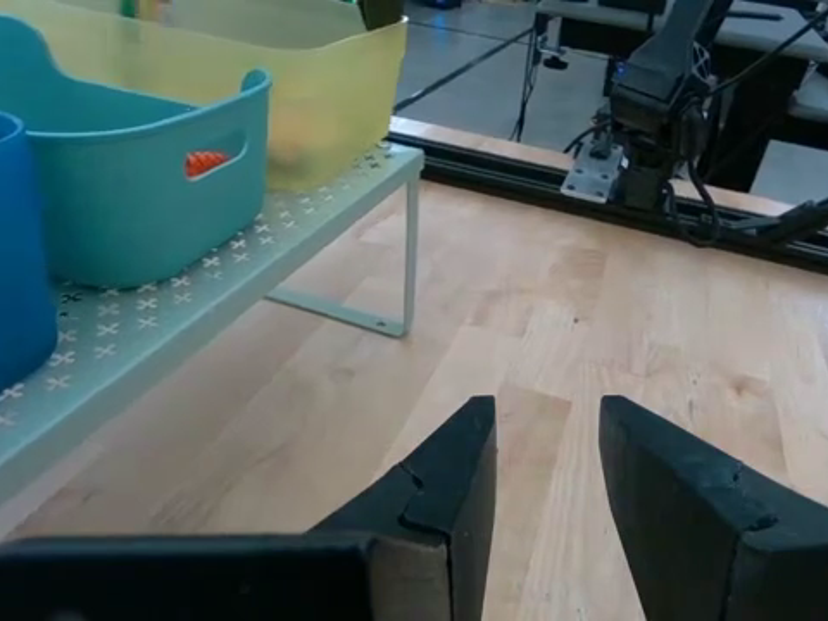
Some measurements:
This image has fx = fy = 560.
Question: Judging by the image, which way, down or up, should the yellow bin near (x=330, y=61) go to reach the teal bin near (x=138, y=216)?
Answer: Down

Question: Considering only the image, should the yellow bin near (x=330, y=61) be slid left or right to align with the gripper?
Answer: Right

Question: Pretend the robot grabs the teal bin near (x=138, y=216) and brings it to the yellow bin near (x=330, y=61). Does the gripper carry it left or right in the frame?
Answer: Right

